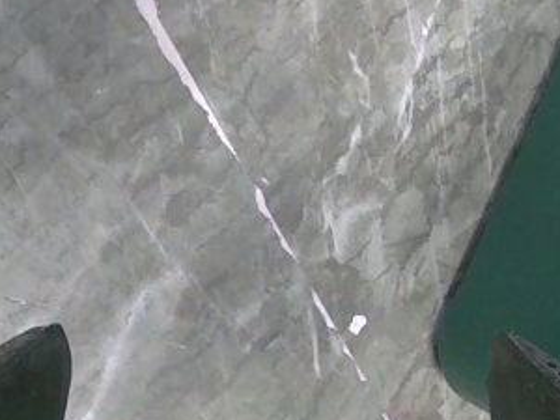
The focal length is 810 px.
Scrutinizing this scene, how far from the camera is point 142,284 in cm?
24.8

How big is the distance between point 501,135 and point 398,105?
4.8 centimetres

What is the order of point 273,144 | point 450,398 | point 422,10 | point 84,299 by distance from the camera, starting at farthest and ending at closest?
point 450,398 > point 422,10 > point 273,144 > point 84,299

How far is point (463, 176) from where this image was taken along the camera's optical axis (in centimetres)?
29.9

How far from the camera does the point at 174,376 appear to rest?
0.838 feet

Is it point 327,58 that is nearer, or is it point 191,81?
point 191,81

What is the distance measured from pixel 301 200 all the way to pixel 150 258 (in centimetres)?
5.5

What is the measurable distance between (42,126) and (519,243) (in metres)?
0.16

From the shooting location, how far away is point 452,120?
0.963 feet

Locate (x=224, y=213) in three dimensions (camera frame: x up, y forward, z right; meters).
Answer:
(-0.001, 0.258, -0.017)

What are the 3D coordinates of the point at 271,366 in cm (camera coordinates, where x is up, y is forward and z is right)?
(-5.3, 27.0, -0.3)

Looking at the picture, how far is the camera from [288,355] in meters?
0.27

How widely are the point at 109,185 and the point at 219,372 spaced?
0.232 feet

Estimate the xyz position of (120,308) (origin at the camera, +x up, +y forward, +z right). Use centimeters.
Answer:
(-3.0, 24.6, -4.8)

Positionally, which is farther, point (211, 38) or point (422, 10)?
point (422, 10)

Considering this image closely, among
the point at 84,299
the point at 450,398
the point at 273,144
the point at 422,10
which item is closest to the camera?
the point at 84,299

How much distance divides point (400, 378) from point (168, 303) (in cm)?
9.6

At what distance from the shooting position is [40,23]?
0.749 ft

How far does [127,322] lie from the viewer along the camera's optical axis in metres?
0.25

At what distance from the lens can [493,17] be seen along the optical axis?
29.8cm

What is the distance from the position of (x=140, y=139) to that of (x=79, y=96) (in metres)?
0.02

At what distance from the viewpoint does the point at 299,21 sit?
263 millimetres

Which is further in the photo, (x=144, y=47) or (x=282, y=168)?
(x=282, y=168)
